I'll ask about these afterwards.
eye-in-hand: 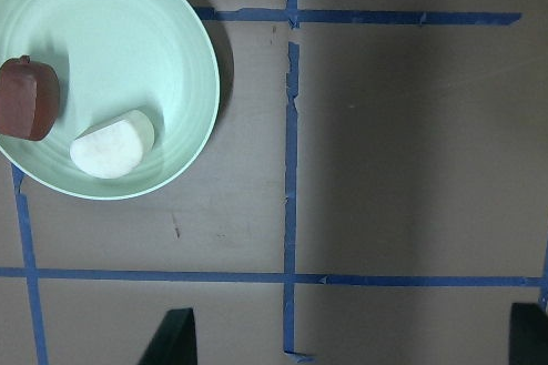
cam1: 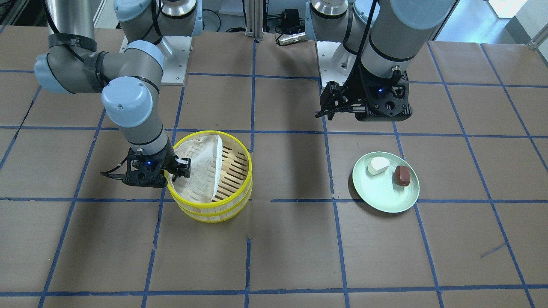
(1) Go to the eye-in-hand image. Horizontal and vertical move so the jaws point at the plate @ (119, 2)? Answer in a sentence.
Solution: The planar move that aligns the end effector with the plate @ (119, 2) is 0.165 m left and 0.135 m up.
